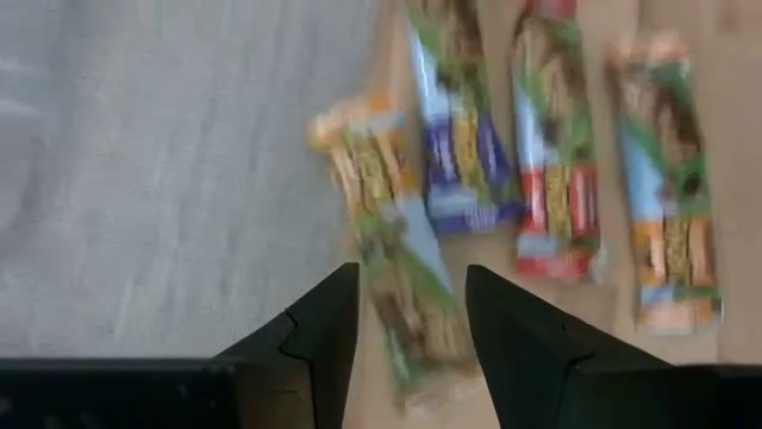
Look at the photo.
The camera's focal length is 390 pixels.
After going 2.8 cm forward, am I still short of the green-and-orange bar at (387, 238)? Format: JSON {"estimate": true}
